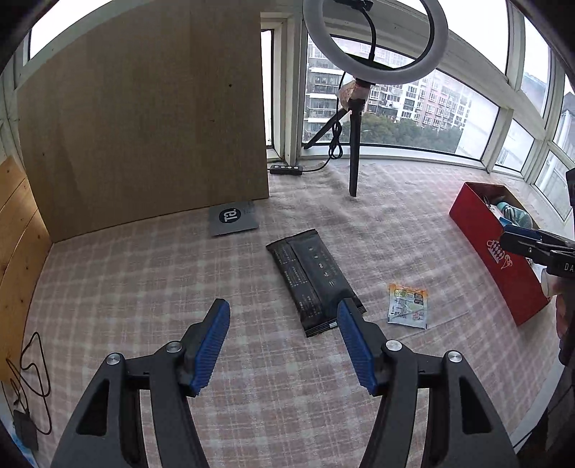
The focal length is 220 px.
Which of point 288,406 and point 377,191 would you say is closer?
point 288,406

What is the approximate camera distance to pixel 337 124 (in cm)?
36.8

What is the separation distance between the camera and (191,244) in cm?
32.2

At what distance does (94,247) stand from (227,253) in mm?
285

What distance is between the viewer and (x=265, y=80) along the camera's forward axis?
0.374m

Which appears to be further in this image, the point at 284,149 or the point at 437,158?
the point at 437,158

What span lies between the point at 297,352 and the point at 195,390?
7.16 inches

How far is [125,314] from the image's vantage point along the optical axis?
0.775ft

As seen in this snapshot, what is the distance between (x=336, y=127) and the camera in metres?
0.374

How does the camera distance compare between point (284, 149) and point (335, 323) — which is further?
point (284, 149)

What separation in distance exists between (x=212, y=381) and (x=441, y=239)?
0.432 meters

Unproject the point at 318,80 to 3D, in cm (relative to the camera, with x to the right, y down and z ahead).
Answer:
(7.6, -37.0, 39.4)

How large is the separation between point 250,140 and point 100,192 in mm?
301

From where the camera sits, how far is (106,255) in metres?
0.301

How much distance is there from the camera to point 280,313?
255 mm

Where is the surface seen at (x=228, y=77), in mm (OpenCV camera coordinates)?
(-84, -251, 256)

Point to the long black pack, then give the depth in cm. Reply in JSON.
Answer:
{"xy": [314, 283], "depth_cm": 26.9}

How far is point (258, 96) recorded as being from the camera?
0.286 metres
